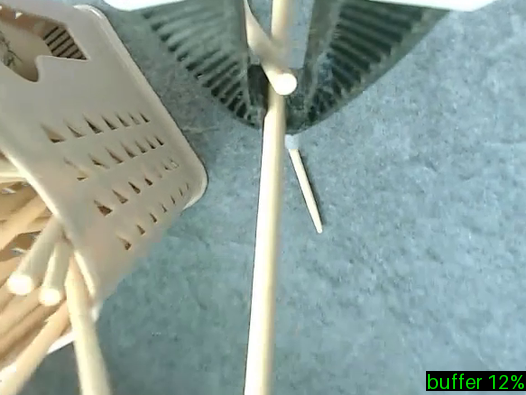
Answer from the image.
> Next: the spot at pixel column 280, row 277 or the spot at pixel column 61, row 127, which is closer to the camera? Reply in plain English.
Should be the spot at pixel column 61, row 127.
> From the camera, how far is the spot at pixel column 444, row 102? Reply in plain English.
It's roughly 9.8 inches from the lens.
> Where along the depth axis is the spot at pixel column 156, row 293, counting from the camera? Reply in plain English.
About 11.9 inches.
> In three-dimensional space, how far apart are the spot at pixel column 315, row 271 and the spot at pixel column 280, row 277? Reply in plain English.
Roughly 1.0 inches in a straight line.
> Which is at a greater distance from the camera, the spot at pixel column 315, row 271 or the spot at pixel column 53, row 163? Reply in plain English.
The spot at pixel column 315, row 271 is deeper.
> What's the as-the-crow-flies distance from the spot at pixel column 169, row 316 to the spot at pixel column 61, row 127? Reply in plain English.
Just about 7.6 inches.
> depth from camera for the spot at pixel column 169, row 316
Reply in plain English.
12.1 inches from the camera.
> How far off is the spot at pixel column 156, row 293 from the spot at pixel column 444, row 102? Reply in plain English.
That's roughly 9.3 inches.
